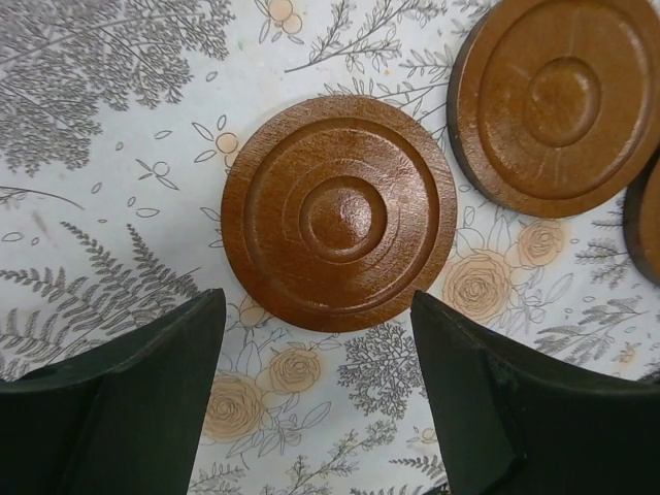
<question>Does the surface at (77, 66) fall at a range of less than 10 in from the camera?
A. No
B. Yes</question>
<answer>B</answer>
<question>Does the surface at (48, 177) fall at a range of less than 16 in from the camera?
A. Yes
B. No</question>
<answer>A</answer>
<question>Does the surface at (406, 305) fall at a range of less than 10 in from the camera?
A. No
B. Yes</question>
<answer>B</answer>
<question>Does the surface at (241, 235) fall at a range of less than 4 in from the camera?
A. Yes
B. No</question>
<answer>B</answer>
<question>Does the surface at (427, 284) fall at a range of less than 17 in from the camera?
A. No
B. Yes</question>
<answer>B</answer>
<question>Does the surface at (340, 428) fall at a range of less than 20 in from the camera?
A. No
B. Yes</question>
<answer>B</answer>
